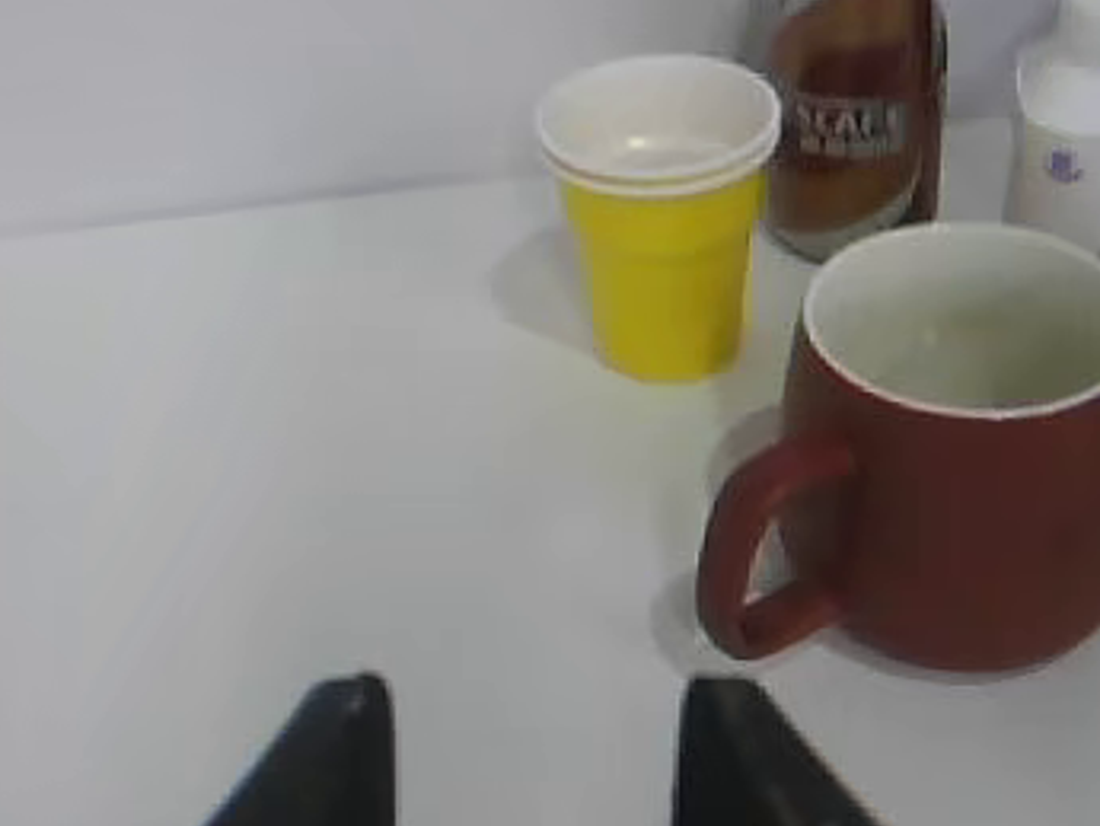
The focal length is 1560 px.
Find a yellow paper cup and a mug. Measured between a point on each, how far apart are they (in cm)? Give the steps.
Yellow paper cup: at (671, 186), depth ≈ 43.9 cm
Mug: at (954, 473), depth ≈ 34.6 cm
Gap across the image ≈ 9.0 cm
Depth gap = 43.9 - 34.6 = 9.3 cm
Straight-line distance = √(gap across the image² + depth gap²) = √(9.0² + 9.3²) = 12.9 cm
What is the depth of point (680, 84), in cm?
49.1
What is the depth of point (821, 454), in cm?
35.7
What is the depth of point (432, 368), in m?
0.51
